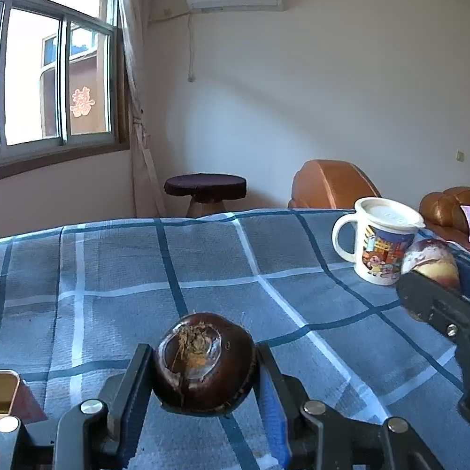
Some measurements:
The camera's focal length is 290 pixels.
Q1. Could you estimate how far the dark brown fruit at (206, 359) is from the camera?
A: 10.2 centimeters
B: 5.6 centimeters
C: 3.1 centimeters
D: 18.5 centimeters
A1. A

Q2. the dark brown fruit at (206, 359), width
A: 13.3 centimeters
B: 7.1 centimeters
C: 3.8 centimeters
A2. C

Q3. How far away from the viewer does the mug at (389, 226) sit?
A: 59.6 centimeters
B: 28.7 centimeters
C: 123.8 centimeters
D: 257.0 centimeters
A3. B

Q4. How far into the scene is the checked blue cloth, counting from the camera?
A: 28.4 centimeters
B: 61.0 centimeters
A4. A

